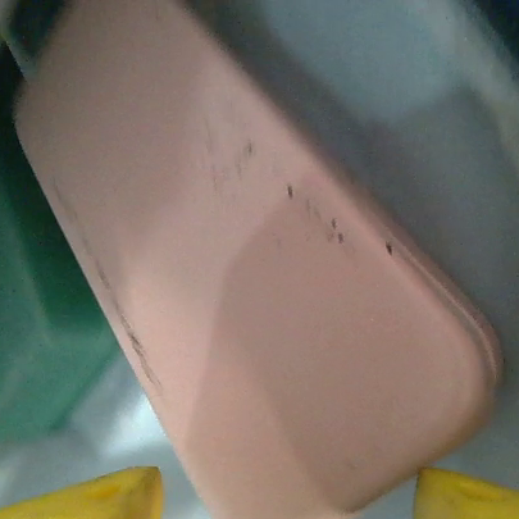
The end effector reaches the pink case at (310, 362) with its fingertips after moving 0 cm right, 2 cm up and 1 cm forward.
